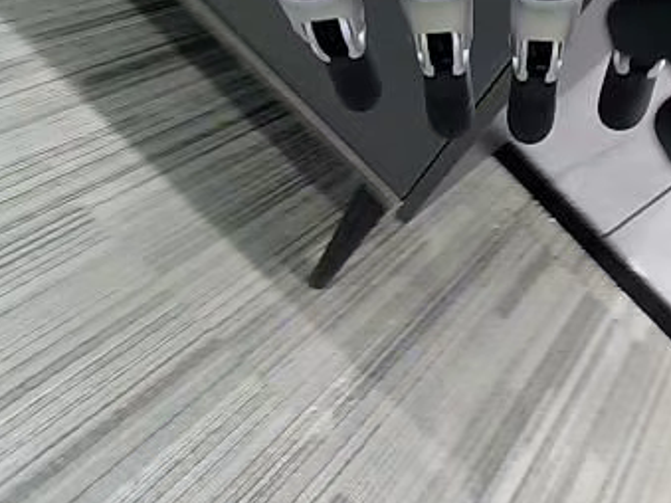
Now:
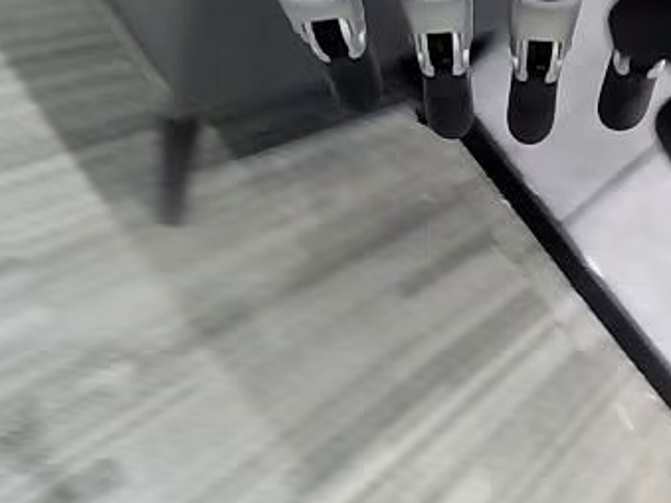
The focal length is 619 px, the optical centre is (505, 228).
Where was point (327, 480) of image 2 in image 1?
[492, 482]
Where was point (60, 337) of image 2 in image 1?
[271, 401]
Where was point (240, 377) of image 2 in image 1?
[408, 409]
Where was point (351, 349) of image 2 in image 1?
[478, 370]
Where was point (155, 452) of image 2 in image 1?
[367, 483]
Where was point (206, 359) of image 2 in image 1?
[379, 398]
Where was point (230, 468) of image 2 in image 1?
[423, 485]
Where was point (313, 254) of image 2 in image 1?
[429, 293]
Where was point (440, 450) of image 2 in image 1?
[561, 442]
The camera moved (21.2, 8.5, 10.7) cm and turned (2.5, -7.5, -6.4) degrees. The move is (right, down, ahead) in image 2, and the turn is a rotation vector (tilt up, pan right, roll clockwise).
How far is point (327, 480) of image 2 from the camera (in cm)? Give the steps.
Same point in image 1: (492, 482)
Lens distortion: small
With the camera's turn undone = (492, 482) rotated by (-2.5, 7.5, 6.4) degrees = (543, 516)
Disparity in x = 543 − 327 = 216 px
Pixels from centre = 543 − 505 = 38 px
Depth = (focal length × move right − pixels from centre × move ahead) ÷ disparity = (619 × 21.2 − 38 × 10.7) ÷ 216 = (13122.8 − 406.6) ÷ 216 = 12716.2 ÷ 216 = 58.9 cm
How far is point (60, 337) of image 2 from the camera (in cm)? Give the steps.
Same point in image 1: (271, 401)
Lens distortion: small
With the camera's turn undone = (271, 401) rotated by (-2.5, 7.5, 6.4) degrees = (339, 401)
Disparity in x = 339 − 60 = 279 px
Pixels from centre = 339 − 505 = -166 px
Depth = (focal length × move right − pixels from centre × move ahead) ÷ disparity = (619 × 21.2 − (-166) × 10.7) ÷ 279 = (13122.8 − (-1776.2)) ÷ 279 = 14899 ÷ 279 = 53.4 cm
